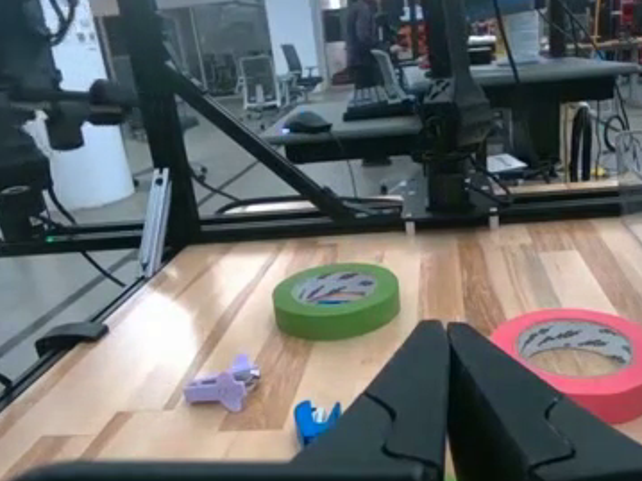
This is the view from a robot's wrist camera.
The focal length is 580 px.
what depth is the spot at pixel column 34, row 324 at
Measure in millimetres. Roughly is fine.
2608 millimetres

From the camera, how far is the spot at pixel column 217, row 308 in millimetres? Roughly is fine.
604 millimetres

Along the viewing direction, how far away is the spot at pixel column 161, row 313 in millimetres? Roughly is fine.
609 millimetres

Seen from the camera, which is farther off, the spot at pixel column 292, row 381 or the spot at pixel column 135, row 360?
The spot at pixel column 135, row 360

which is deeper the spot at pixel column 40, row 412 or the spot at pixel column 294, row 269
The spot at pixel column 294, row 269

